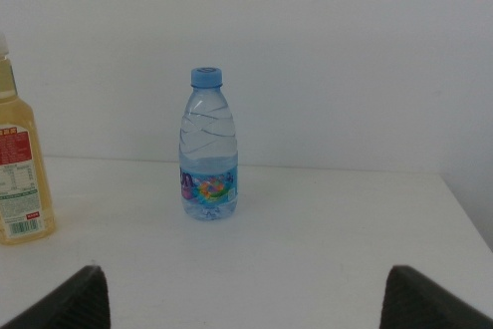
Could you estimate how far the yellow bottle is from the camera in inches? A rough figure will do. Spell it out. Seventeen inches.
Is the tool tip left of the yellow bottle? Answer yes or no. No.
